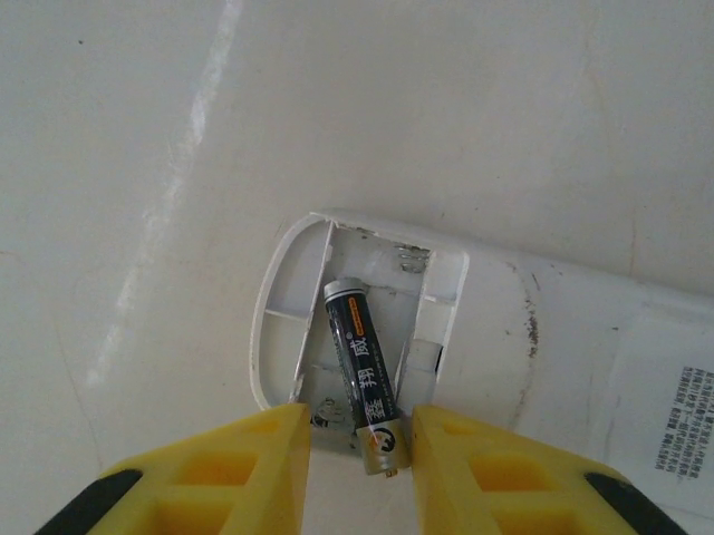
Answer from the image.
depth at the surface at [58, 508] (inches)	4.7
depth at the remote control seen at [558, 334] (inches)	3.6
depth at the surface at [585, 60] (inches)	4.1
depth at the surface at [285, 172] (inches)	4.3
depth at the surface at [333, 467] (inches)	4.5
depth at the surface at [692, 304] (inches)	3.7
